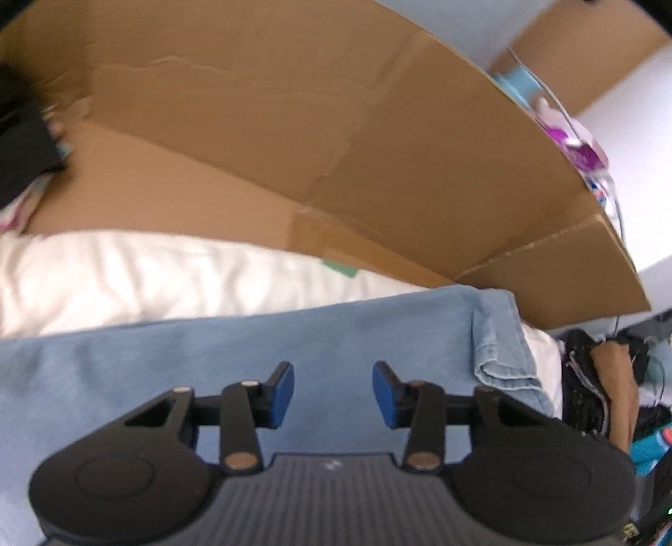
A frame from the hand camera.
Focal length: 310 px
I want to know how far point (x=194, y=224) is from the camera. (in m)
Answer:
around 0.244m
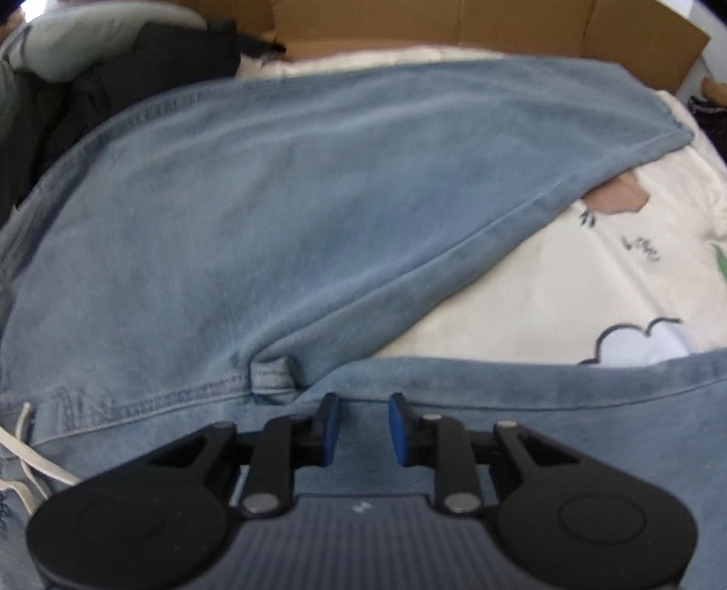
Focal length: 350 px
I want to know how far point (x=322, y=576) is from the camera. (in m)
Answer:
around 0.038m
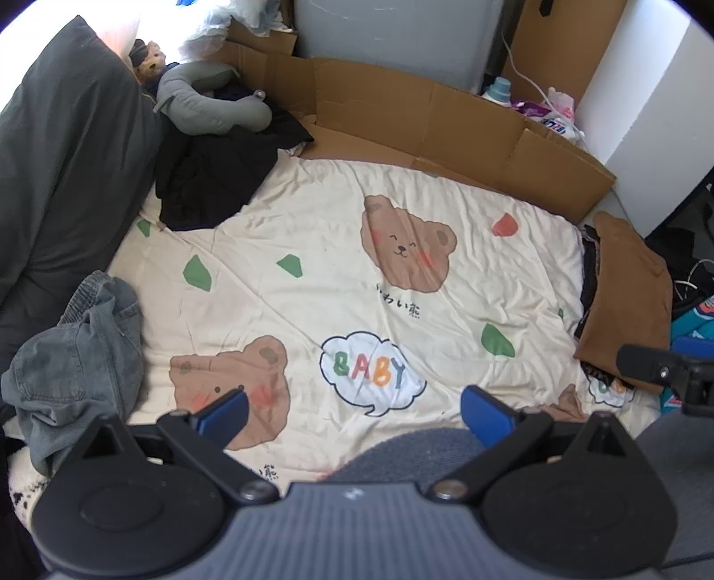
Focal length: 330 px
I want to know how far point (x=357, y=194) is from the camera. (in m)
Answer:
around 0.655m
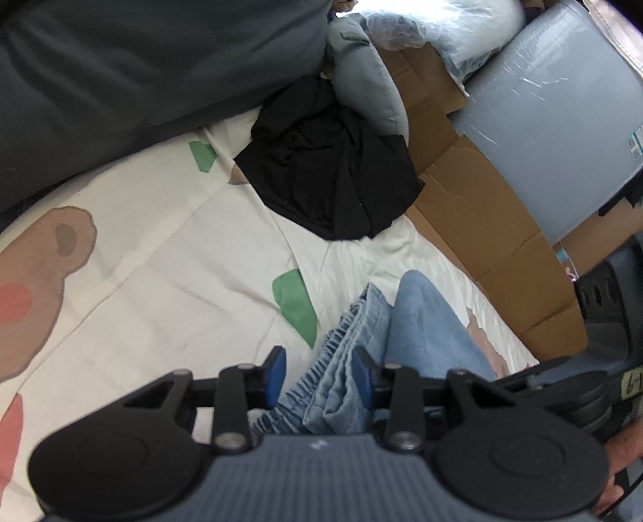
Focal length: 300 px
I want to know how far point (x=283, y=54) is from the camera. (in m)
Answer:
around 0.270m
